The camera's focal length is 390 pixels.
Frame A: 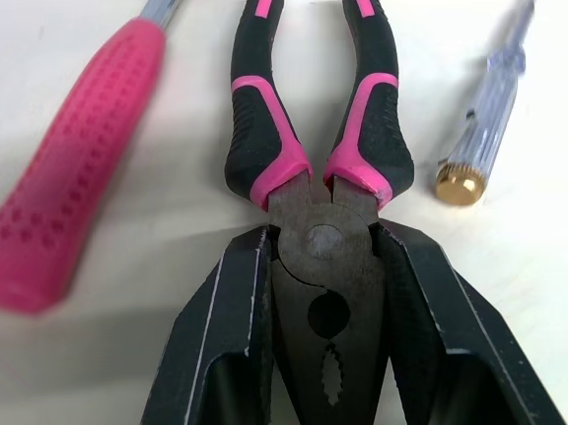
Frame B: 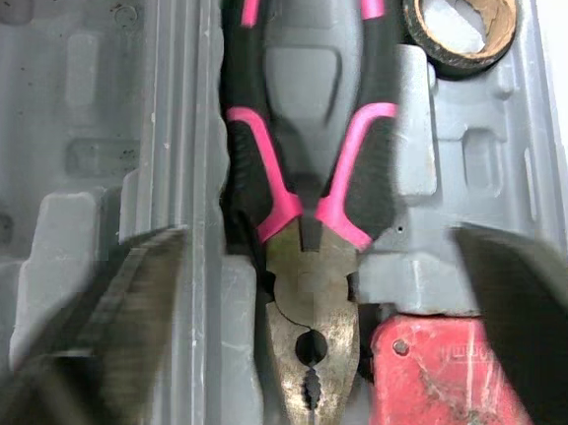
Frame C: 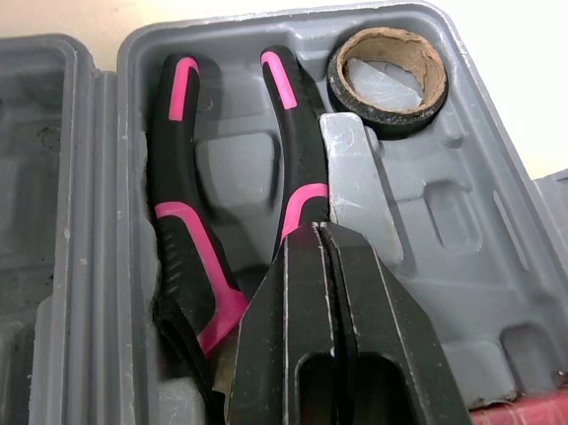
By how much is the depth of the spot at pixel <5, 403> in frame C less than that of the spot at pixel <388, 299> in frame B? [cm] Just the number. 3.4
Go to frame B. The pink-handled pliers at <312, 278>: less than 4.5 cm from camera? no
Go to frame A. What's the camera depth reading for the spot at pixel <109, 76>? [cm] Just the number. 12.0
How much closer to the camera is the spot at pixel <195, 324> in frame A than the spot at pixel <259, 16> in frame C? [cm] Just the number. 6.1
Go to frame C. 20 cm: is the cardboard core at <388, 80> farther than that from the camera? no
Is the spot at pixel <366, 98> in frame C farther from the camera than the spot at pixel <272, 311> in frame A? yes
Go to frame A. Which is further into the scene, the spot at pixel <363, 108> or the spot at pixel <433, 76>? spot at pixel <433, 76>
